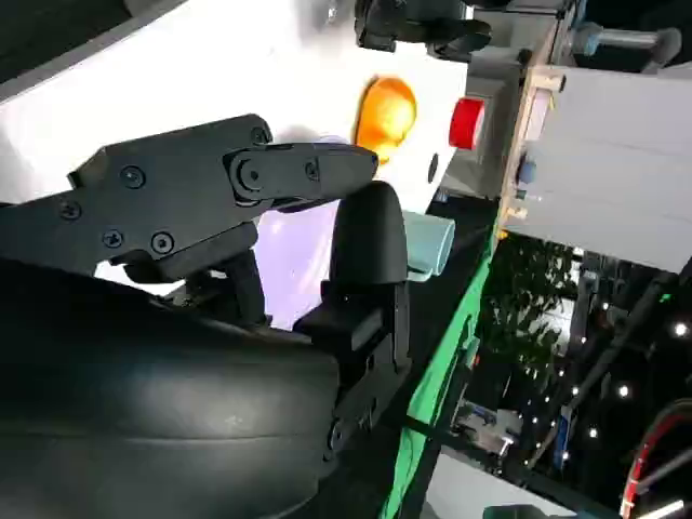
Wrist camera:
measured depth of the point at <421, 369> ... 3.0 feet.
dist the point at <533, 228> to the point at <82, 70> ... 8.9 feet.
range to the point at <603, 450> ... 15.1 feet.
